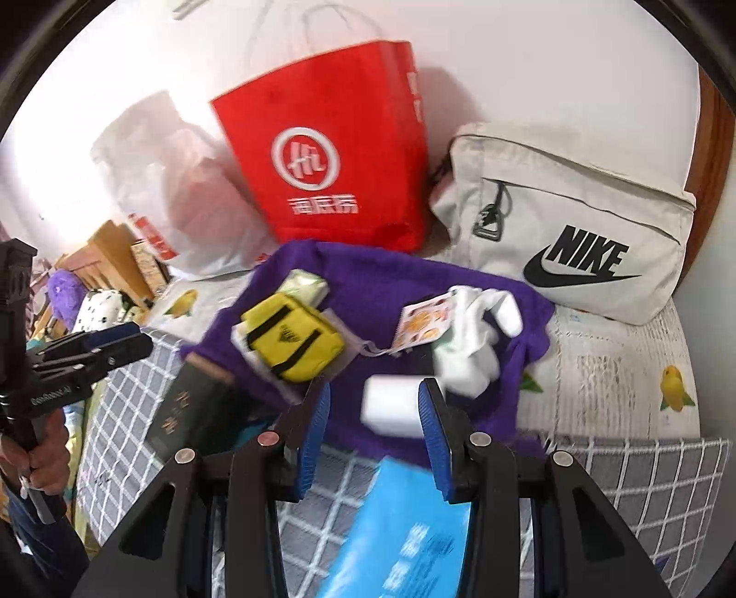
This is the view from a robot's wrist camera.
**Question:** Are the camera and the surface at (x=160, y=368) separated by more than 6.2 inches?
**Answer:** yes

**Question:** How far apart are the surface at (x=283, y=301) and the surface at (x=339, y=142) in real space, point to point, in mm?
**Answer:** about 183 millimetres

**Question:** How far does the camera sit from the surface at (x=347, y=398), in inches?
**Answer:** about 10.4 inches

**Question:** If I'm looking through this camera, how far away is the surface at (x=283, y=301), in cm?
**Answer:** about 30.1 centimetres

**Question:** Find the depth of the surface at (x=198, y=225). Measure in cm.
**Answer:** about 33.7 centimetres

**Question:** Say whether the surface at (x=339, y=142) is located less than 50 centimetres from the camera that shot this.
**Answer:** yes

